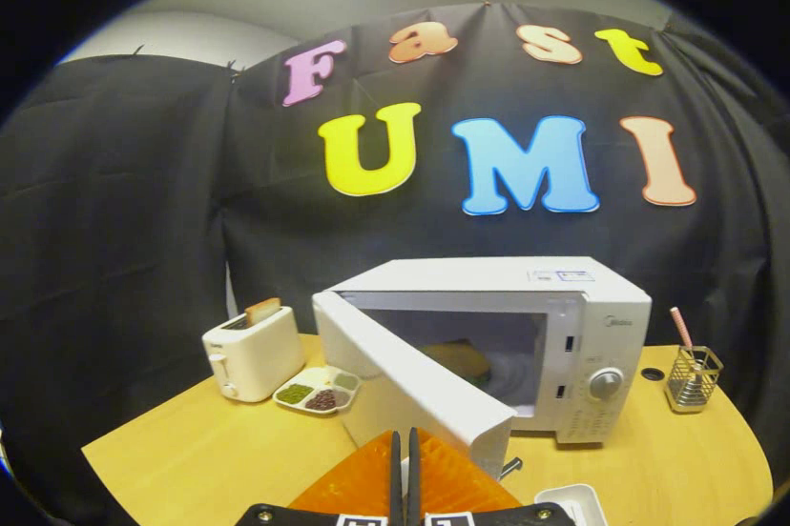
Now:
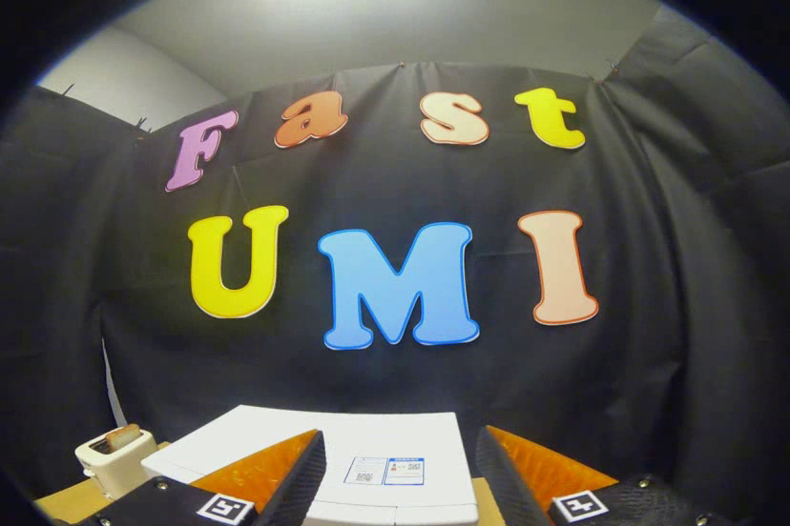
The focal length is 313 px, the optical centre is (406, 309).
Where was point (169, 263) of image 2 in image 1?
[298, 161]
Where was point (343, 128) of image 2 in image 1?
[455, 46]
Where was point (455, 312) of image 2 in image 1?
[577, 186]
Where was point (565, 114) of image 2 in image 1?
[640, 50]
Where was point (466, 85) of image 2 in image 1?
[550, 21]
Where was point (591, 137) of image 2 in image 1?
[666, 69]
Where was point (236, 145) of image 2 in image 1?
[350, 64]
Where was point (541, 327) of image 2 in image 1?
[650, 206]
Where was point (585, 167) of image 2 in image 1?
[667, 89]
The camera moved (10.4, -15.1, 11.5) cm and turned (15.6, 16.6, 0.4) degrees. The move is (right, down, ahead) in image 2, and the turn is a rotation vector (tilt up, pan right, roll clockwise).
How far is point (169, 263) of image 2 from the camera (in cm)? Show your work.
Match in image 1: (298, 161)
Lens distortion: too large to triangulate
Estimated depth ≈ 72.0 cm
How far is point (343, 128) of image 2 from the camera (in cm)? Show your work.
Match in image 1: (455, 46)
Lens distortion: too large to triangulate
Estimated depth ≈ 70.8 cm
